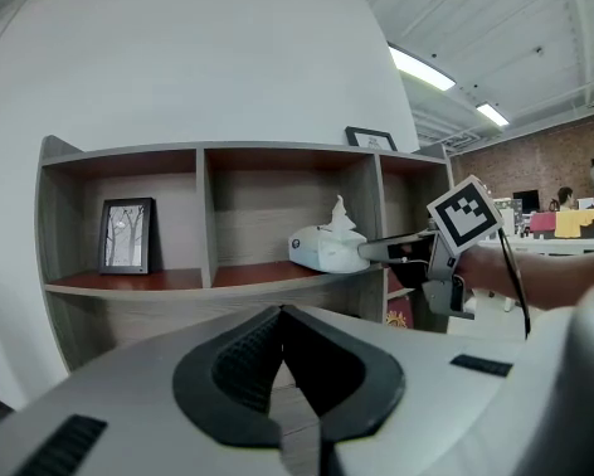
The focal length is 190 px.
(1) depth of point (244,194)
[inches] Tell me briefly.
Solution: The z-distance from the camera to point (244,194) is 15.0 in.
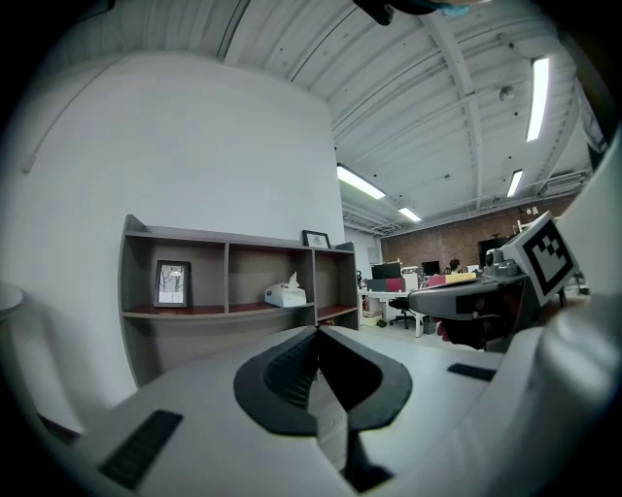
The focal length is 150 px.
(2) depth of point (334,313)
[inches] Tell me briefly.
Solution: The z-distance from the camera to point (334,313) is 23.6 in.
